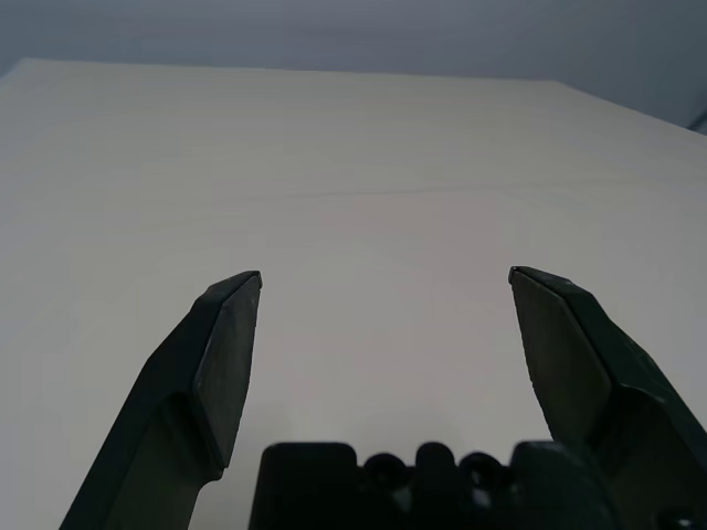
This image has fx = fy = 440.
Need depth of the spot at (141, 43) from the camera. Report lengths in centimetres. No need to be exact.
Around 63 cm.
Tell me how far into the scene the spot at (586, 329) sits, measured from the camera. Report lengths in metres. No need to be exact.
The spot at (586, 329) sits about 0.09 m away.
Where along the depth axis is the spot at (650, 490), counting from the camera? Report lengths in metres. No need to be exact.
Close to 0.07 m.
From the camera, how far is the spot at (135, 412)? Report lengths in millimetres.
Somewhere near 72 mm.
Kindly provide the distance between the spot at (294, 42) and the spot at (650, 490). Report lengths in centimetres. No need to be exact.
The distance is about 75 cm.
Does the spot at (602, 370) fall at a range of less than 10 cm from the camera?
yes
